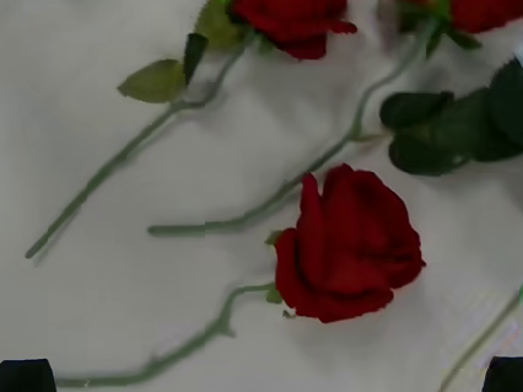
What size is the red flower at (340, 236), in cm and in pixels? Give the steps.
Real size ≈ 7.4 cm
Edges: (325, 181), (361, 314)
Apparent size = √((361 - 325)² + (314 - 181)²) = 138 px
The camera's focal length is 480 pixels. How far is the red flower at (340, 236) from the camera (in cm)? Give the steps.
Distance from the camera = focal length × real size / apparent size = 480 × 7.4 / 138 = 25.7 cm
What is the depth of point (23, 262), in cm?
38.0
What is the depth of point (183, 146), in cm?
35.3
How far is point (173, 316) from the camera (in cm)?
33.7
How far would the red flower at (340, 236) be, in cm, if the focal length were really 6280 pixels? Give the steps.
Distance from the camera = focal length × real size / apparent size = 6280 × 7.4 / 138 = 336.8 cm
